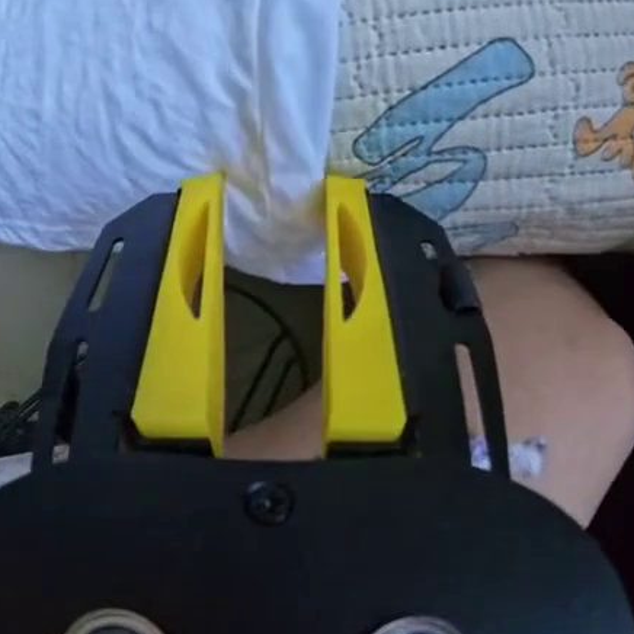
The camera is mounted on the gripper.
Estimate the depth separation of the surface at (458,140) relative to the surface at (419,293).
Roughly 6.6cm.
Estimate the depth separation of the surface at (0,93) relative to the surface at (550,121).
Roughly 2.1cm.
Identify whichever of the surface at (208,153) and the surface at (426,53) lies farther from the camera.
The surface at (208,153).
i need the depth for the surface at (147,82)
Roughly 15.2cm.
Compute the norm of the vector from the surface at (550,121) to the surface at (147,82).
Roughly 17.9cm.
